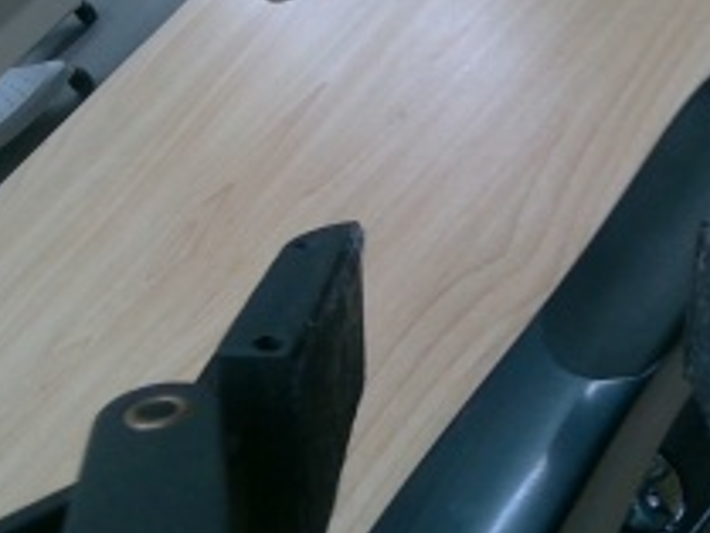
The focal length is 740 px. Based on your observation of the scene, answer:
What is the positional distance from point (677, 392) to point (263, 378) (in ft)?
0.32

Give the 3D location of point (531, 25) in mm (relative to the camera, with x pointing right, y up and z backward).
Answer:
(83, 113, -333)

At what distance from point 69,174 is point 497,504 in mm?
402

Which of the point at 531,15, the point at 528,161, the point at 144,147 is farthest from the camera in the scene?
the point at 144,147

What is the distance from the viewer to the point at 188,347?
13.20 inches

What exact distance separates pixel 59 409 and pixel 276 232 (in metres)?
0.13

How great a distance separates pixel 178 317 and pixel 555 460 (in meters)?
0.24

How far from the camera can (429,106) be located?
34.0cm

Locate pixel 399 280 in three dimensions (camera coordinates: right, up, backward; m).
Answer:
(0.018, -0.005, -0.295)

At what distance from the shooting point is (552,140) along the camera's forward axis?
0.29 metres

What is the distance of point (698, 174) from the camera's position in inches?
5.59

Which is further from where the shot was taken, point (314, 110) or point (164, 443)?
point (314, 110)

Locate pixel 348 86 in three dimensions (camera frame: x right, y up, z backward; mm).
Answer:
(-3, 93, -379)

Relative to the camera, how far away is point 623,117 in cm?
28.0

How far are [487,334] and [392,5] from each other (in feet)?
0.71

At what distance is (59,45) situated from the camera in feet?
6.86

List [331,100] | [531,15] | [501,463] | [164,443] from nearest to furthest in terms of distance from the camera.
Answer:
1. [164,443]
2. [501,463]
3. [531,15]
4. [331,100]

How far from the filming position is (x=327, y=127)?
369 millimetres

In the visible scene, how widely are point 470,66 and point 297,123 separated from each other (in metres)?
0.10

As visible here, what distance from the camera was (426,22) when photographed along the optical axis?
376 mm

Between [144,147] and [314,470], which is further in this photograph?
[144,147]

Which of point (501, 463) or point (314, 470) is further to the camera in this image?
point (501, 463)

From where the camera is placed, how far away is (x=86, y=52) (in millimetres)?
2002
